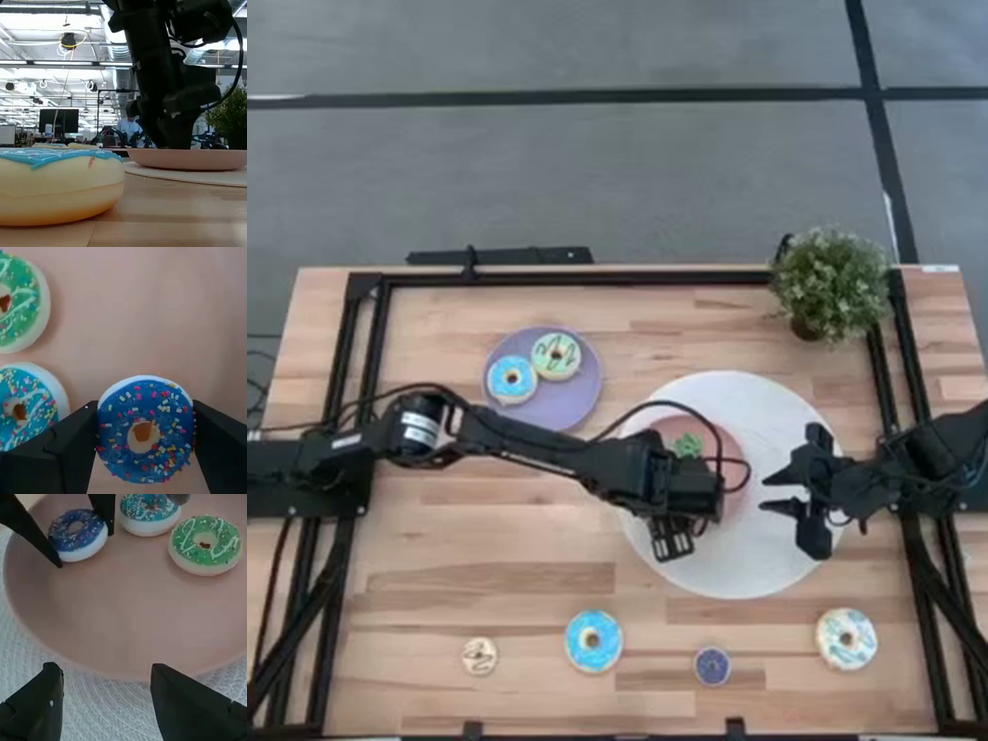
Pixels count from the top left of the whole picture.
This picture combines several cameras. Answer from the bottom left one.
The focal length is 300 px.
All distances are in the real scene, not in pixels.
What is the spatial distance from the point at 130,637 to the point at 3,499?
11.4cm

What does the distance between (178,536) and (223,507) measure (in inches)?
1.97

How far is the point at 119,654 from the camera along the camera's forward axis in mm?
192

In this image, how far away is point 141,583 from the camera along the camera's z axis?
22.3 cm

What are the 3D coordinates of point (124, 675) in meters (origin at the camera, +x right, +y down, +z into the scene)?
(0.000, 0.032, 0.166)

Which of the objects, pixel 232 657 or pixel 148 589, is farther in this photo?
pixel 148 589

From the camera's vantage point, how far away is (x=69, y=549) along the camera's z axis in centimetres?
21.5

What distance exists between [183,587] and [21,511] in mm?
120

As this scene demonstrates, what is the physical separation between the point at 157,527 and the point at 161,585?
4.7cm

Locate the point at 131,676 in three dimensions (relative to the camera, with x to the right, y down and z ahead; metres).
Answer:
(0.004, 0.032, 0.165)

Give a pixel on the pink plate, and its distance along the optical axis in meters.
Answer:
(152, 630), 0.203 meters

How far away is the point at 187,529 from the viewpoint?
22.9cm

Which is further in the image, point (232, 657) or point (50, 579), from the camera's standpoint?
point (50, 579)

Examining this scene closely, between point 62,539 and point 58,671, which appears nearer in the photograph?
point 58,671

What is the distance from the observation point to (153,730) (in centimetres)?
17.7

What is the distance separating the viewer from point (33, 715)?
6.5cm

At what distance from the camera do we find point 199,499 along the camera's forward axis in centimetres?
25.5

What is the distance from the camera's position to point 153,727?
178mm
